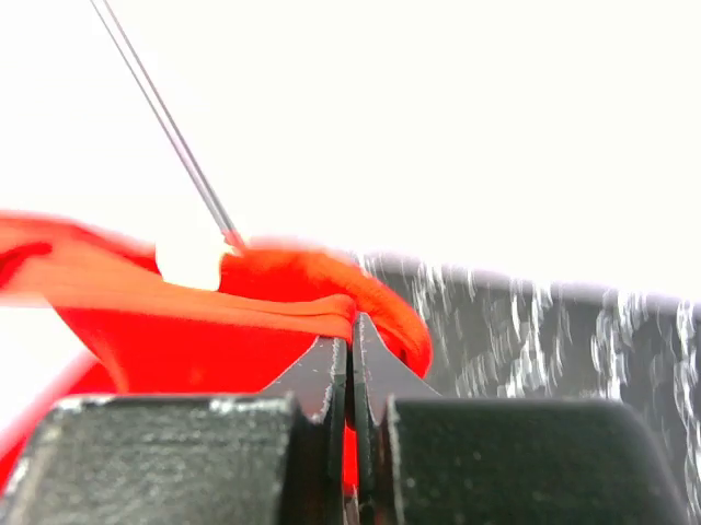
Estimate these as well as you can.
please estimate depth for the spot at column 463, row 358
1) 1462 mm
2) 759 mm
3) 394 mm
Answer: 2) 759 mm
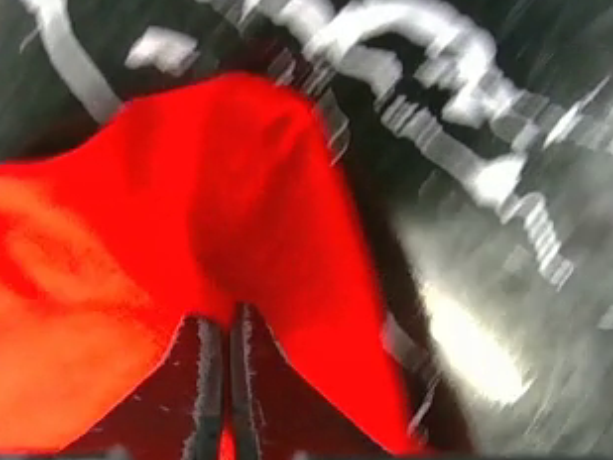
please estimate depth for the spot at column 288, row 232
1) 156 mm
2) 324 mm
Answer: 1) 156 mm
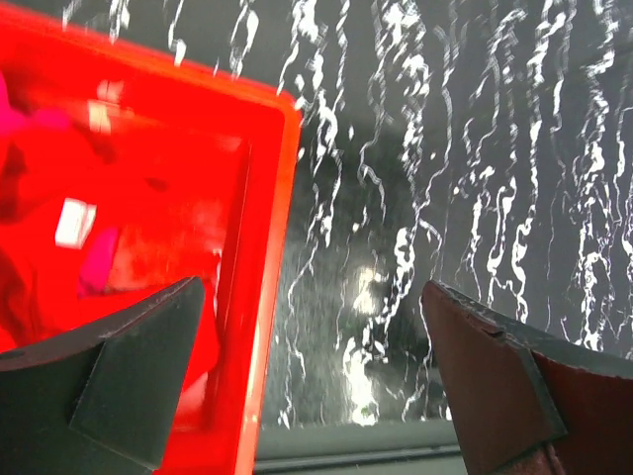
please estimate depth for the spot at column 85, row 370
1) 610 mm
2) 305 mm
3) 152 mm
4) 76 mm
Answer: 4) 76 mm
